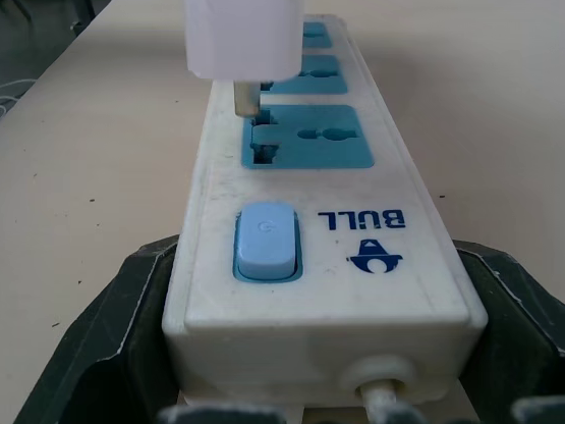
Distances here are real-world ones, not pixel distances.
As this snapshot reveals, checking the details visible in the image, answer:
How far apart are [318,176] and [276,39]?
0.100ft

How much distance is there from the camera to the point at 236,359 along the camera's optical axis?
2.63 inches

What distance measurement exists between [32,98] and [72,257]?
0.425ft

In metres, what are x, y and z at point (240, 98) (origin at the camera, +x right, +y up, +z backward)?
(-0.010, 0.028, -0.100)

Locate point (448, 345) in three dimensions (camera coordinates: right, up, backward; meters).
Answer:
(0.027, -0.022, -0.066)

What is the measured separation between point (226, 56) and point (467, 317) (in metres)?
0.059

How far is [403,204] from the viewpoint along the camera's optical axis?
81 mm

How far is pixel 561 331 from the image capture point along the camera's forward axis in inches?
2.34

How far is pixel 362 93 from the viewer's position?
122mm

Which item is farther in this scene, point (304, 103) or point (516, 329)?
point (304, 103)

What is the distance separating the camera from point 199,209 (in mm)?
81

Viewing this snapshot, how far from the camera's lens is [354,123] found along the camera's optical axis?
0.106 metres

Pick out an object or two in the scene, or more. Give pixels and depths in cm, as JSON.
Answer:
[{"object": "switch", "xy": [266, 240], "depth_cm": 7.1}, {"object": "power strip", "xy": [308, 218], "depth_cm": 7.8}]

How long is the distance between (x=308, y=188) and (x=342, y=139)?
1.03 inches

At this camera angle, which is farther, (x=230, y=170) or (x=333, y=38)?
(x=333, y=38)

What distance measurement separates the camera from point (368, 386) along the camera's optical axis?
0.072m

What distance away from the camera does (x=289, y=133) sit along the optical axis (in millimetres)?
100

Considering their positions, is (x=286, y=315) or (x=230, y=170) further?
(x=230, y=170)
